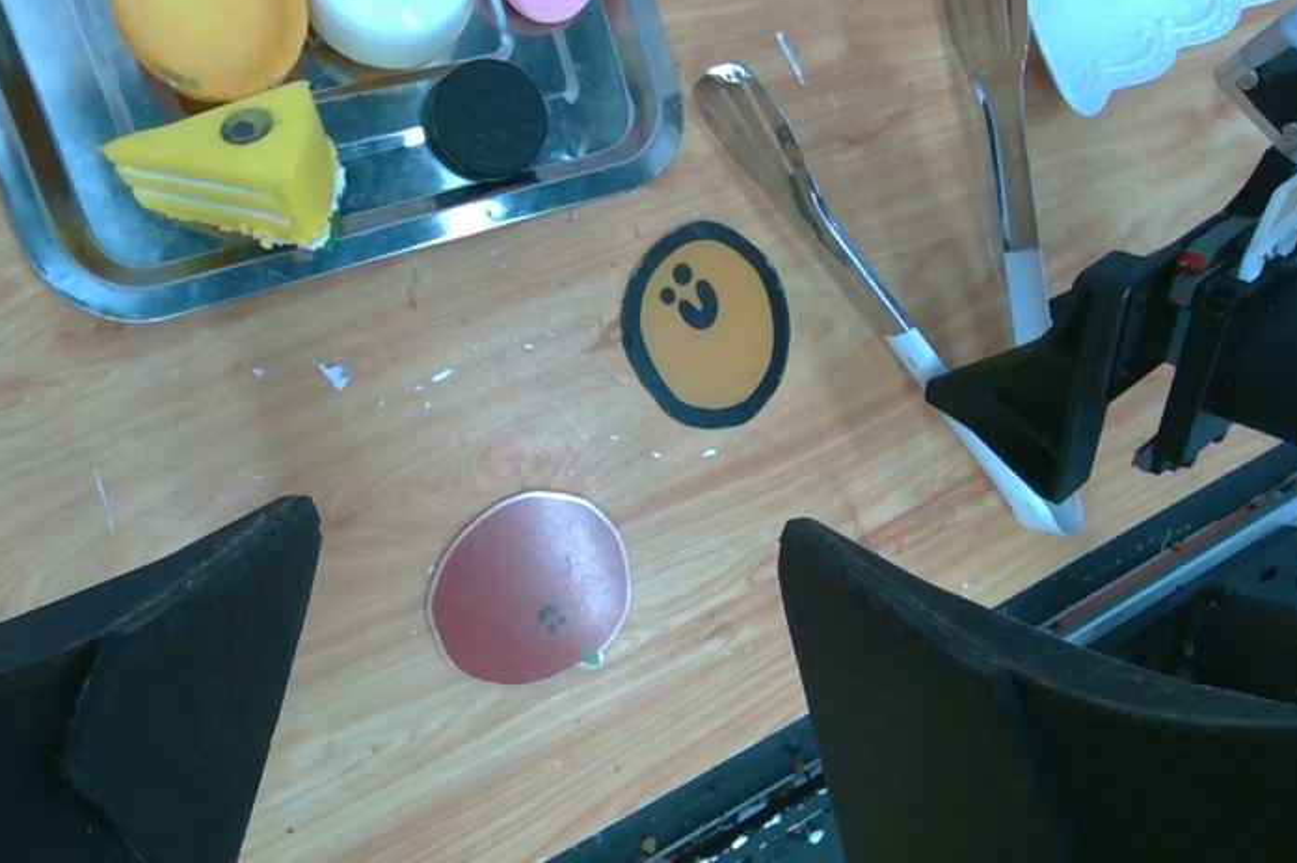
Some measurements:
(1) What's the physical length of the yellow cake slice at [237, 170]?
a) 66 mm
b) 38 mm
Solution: a
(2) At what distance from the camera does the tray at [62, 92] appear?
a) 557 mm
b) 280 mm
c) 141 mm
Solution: b
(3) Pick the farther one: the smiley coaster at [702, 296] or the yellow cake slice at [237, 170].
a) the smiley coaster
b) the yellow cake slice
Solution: a
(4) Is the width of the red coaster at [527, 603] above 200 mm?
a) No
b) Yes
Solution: a
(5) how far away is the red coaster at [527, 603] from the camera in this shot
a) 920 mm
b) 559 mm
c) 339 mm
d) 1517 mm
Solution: c
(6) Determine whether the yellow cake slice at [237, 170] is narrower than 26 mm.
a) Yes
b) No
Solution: b
